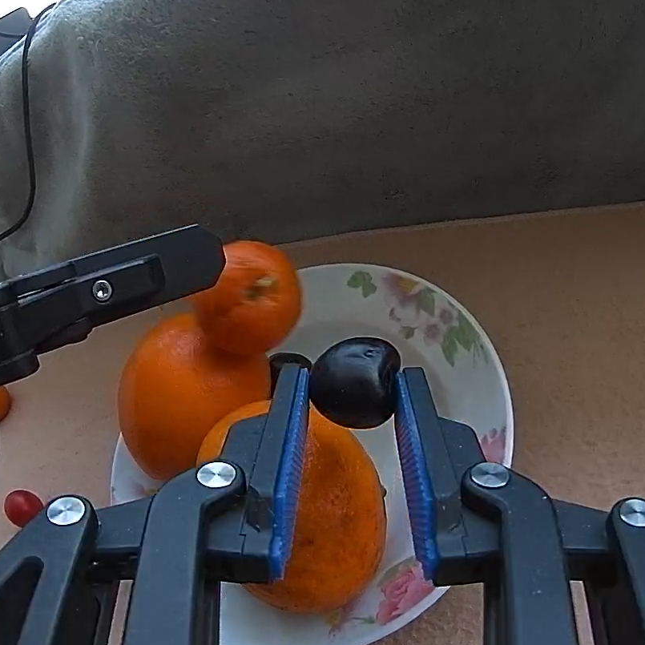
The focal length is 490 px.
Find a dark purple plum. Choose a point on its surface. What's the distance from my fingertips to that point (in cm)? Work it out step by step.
Where the fingertips would meet: pixel (349, 391), depth ≈ 12.9 cm
Dark purple plum: pixel (355, 381), depth ≈ 11.4 cm
Forward = object depth − fingertip depth = 11.4 − 12.9 = -1.5 cm
Right of the fingertips ≈ 0.1 cm
Down from the fingertips ≈ -0.7 cm
Total distance = √(forward² + right² + down²) = √((-1.5)² + 0.1² + (-0.7)²) = 1.7 cm
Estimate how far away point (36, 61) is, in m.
0.227
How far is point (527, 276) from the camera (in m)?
0.221
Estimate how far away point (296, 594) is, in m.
0.117
